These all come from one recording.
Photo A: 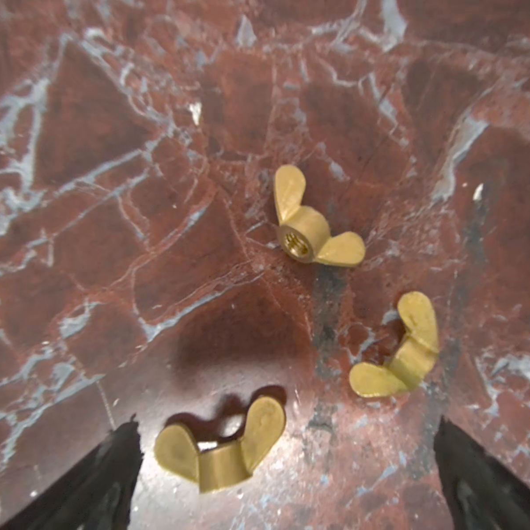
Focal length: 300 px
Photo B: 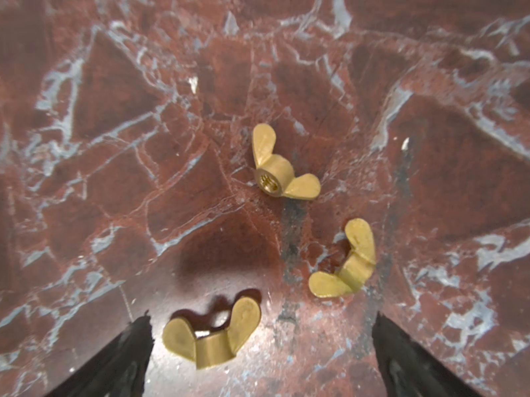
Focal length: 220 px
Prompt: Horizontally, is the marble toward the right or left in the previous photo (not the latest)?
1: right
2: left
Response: 2

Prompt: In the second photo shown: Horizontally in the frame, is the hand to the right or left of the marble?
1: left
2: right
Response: 2

